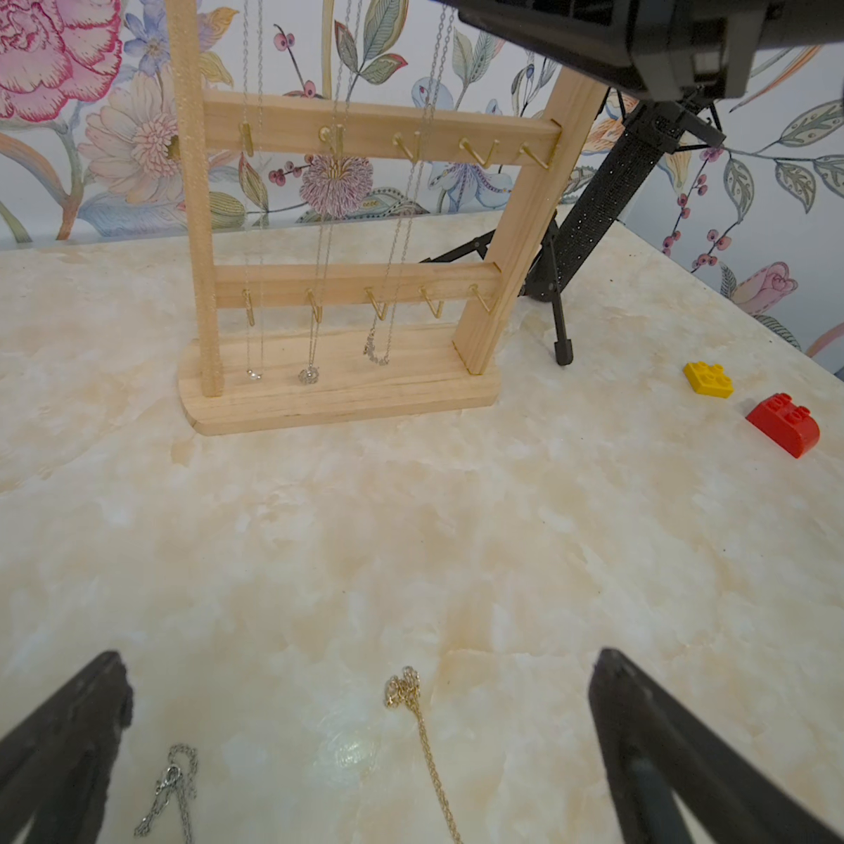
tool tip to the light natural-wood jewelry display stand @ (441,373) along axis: 11.6 in
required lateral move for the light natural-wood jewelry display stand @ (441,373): right
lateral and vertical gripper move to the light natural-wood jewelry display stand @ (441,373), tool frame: 2.5 in right and 2.4 in down
